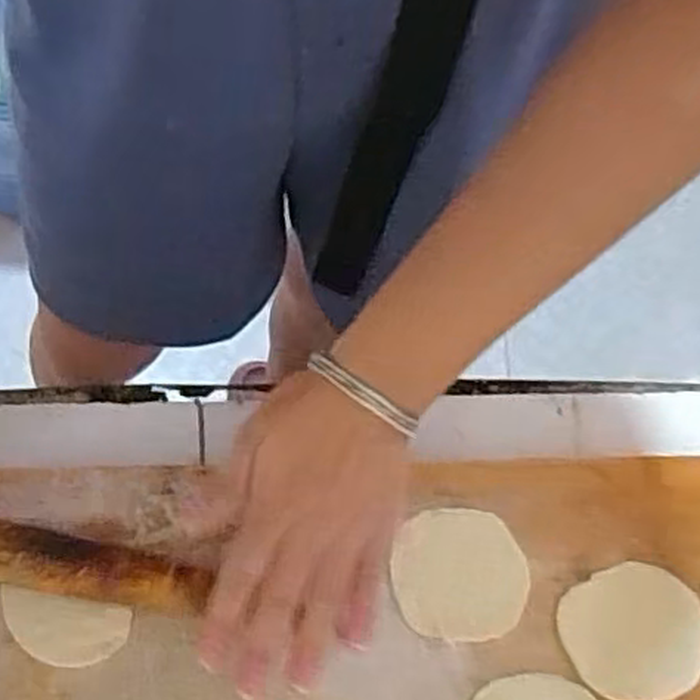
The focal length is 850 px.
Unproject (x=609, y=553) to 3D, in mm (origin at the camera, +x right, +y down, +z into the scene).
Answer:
(132, 108, 466)

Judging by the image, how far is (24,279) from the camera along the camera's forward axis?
1.291m

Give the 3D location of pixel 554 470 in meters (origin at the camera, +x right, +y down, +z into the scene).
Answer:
(0.106, 0.067, 0.479)

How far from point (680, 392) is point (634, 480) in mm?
90

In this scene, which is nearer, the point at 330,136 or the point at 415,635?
the point at 415,635

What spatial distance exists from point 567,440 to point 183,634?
0.249 m

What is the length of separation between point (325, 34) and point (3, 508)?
0.274m

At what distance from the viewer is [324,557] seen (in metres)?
0.383

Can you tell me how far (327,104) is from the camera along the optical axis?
47.5cm

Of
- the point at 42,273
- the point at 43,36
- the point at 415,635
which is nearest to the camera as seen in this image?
the point at 415,635

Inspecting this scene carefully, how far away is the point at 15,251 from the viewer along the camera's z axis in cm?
125.8

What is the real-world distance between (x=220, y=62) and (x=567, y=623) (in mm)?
328

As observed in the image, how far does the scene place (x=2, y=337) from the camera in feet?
4.087

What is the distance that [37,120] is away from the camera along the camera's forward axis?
545mm

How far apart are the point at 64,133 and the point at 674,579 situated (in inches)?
16.91

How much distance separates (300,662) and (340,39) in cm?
28.6

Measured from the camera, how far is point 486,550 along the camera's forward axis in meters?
0.453

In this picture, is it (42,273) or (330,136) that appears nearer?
(330,136)

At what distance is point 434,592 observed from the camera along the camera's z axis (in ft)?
1.443

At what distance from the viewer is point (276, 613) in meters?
0.372

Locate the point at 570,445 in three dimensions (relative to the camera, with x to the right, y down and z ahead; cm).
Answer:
(12.3, 5.9, 52.2)

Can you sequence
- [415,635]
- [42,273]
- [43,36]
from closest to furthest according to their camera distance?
1. [415,635]
2. [43,36]
3. [42,273]

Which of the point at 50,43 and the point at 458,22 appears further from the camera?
the point at 50,43
